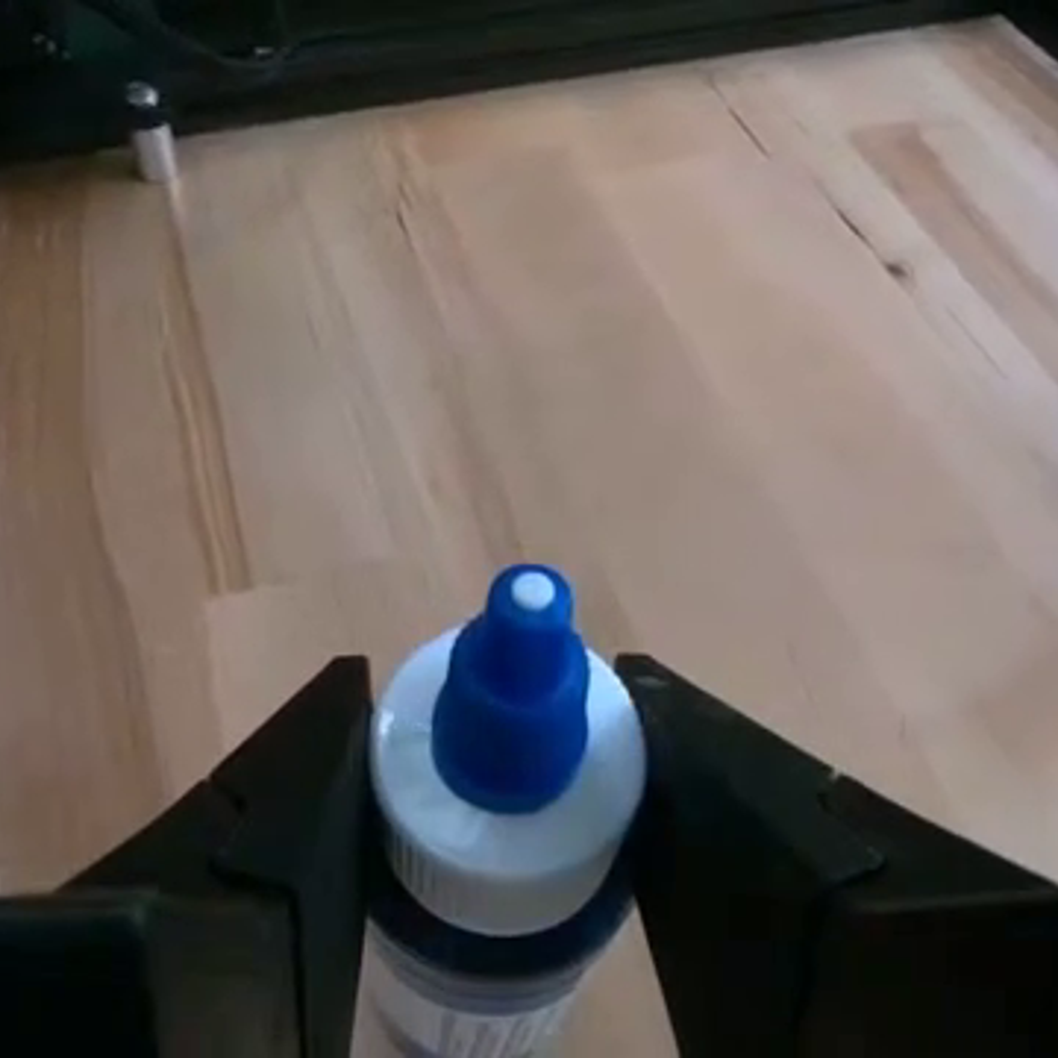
1. Any idea how wide the blue cap is in mm? Just the number.
12
